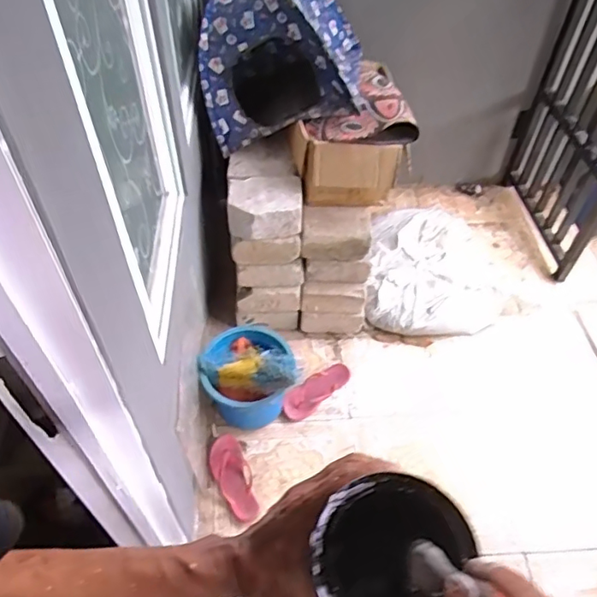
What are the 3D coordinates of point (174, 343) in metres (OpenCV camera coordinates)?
(-0.262, 0.094, 1.165)

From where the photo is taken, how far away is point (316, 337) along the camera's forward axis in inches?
69.54

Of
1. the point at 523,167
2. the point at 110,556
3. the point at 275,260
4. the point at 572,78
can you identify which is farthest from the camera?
the point at 523,167

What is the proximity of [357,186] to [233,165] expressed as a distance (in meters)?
0.35

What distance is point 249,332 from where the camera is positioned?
152.7cm

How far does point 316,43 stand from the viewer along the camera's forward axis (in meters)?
1.44

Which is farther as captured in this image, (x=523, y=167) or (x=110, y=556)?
(x=523, y=167)

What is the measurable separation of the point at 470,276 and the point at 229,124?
0.90 m

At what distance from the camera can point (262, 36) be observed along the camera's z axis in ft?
4.78

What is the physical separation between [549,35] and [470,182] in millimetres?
581

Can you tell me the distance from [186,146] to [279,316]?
0.59 metres

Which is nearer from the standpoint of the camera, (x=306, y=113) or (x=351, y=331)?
(x=306, y=113)

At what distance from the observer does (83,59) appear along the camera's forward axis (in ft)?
2.33

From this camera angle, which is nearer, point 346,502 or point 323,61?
point 346,502

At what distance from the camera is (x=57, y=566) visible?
0.41m

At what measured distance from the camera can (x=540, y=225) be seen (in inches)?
78.91

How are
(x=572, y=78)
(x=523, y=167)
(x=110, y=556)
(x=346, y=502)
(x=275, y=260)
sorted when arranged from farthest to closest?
(x=523, y=167) → (x=572, y=78) → (x=275, y=260) → (x=110, y=556) → (x=346, y=502)

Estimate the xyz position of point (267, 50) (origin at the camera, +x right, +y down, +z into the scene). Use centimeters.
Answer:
(-9.5, -75.8, 169.3)

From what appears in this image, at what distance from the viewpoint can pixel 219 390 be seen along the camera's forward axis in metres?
1.44

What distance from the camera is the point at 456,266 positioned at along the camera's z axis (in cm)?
183.0

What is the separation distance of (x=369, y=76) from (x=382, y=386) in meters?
0.92

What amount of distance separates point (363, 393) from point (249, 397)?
413 mm

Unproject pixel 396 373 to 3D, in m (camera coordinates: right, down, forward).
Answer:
(0.303, 0.232, 1.727)
